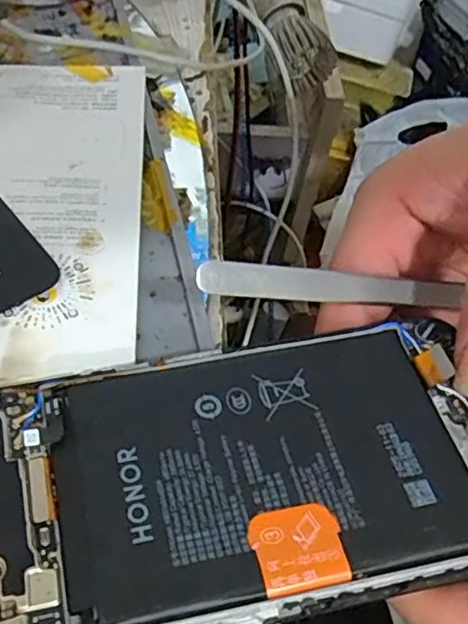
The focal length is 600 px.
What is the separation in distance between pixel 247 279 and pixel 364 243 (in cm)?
5.0

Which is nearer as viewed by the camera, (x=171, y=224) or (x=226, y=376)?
(x=226, y=376)

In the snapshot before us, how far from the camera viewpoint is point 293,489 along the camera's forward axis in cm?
14.7

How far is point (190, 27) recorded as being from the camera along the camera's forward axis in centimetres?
34.5

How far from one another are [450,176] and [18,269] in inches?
5.50

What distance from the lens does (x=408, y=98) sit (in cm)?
97.5

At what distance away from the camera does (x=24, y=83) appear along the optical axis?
10.79 inches

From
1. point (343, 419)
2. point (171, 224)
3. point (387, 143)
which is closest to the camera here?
point (343, 419)

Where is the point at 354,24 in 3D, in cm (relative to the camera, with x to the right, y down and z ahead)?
(16.2, -39.0, 90.4)

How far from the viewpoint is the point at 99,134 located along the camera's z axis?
25.5cm

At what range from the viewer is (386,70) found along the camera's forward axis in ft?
3.149

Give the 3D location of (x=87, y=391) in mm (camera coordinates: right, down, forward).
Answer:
(-41, 22, 162)

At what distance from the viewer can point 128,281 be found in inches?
7.91

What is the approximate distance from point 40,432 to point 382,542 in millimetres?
89

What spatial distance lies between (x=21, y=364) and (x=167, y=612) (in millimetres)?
86

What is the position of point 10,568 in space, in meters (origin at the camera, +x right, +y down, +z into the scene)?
(-0.052, 0.059, 0.129)

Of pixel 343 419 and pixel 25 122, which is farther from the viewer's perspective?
pixel 25 122

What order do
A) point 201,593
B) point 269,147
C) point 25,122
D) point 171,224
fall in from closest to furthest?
1. point 201,593
2. point 171,224
3. point 25,122
4. point 269,147

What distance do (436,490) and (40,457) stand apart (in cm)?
10.1

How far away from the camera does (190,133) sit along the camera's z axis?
280 mm

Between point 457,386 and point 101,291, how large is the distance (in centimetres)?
11.2

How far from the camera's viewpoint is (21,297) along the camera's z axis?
0.188 m

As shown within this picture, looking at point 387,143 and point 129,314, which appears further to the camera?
point 387,143
